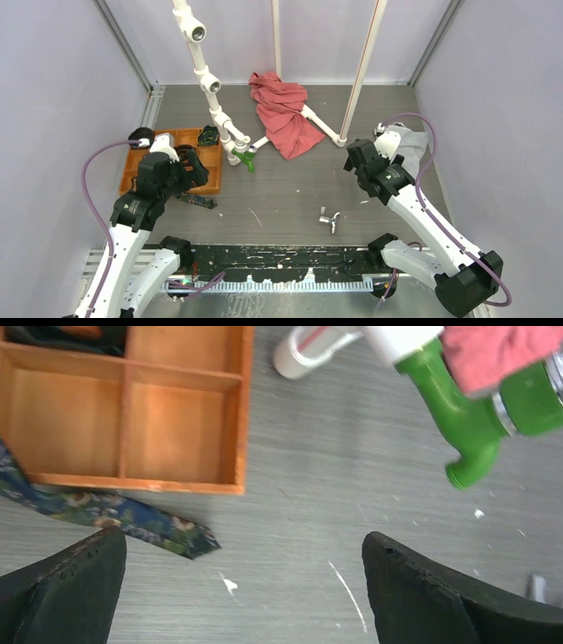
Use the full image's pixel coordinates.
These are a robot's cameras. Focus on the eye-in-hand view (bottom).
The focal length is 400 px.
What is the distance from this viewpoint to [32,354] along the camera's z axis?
0.832 feet

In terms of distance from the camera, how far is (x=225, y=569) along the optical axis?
0.34 m

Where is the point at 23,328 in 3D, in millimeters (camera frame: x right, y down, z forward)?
(-158, -95, 229)

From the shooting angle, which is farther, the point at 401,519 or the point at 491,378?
the point at 491,378

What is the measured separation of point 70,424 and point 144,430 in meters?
0.06

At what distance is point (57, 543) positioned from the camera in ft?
0.96

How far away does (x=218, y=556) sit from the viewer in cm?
33.9

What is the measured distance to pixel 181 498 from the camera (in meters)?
0.33

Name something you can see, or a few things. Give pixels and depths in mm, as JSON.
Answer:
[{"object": "green tap", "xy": [483, 416], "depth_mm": 230}]

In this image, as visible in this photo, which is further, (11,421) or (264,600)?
(264,600)

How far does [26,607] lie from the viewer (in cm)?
7.8

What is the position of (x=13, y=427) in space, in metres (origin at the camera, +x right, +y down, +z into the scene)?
(-0.201, -0.043, 0.279)

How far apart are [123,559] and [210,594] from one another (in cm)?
20.5

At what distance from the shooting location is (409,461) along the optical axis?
0.41 m

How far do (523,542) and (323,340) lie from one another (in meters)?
0.34

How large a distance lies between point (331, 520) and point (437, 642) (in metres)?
0.28

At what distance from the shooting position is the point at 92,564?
113 millimetres

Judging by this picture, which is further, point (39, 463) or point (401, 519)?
point (401, 519)
